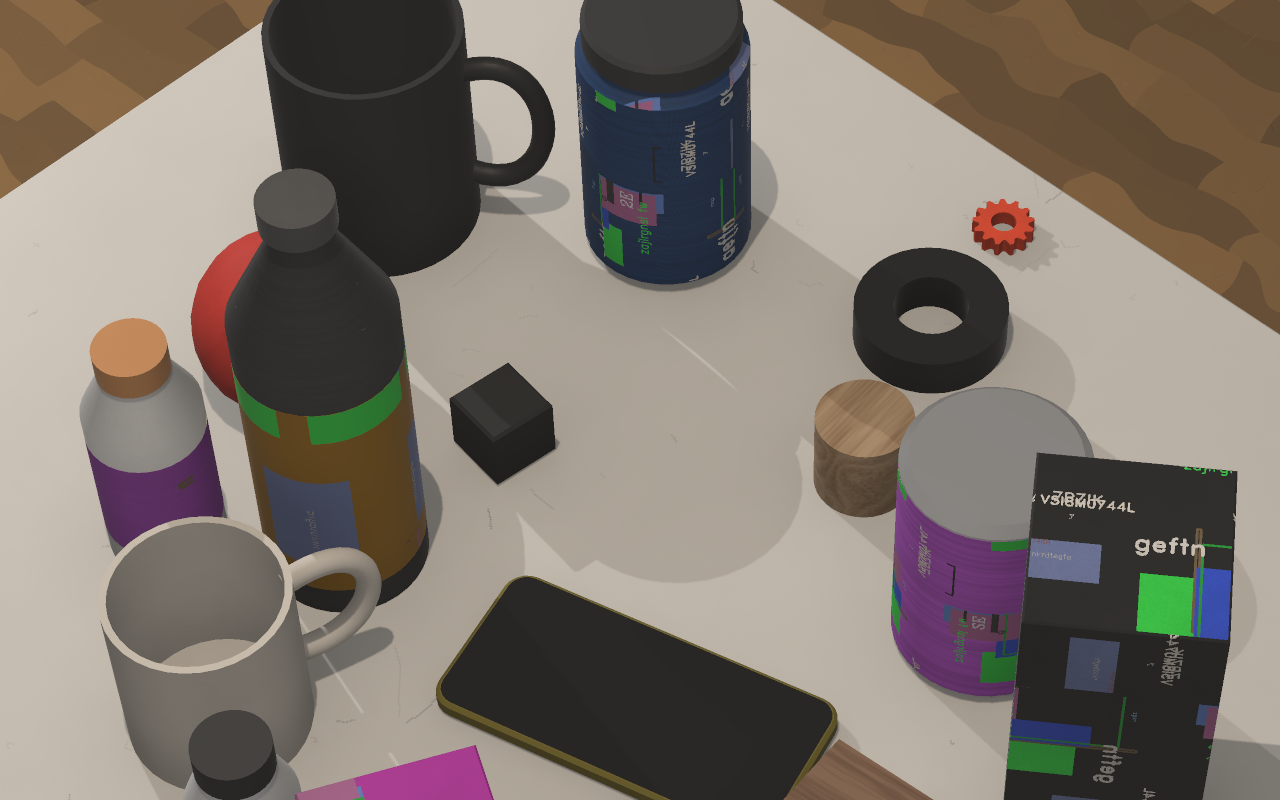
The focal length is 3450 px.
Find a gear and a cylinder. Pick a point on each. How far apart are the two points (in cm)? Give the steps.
Gear: at (1003, 217), depth ~ 151.9 cm
Cylinder: at (860, 446), depth ~ 139.3 cm
Gap in the image plane ~ 12.2 cm
Depth gap = 151.9 - 139.3 = 12.6 cm
Distance = sqrt(gap in the image plane**2 + depth gap**2) = sqrt(12.2**2 + 12.6**2) = 17.5 cm
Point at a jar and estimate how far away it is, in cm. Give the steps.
Position in the image: (664, 135)
Opposite edges: (580, 142), (750, 142)
Size in the image = 750 - 580 = 170 px
True size ~ 7.2 cm
Depth = focal length * true size / size in the image = 3450 * 7.2 / 170 = 146.1 cm
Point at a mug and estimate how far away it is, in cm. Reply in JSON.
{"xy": [396, 135], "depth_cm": 144.7}
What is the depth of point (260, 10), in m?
2.677
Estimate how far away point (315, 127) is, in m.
1.446
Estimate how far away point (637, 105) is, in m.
1.415
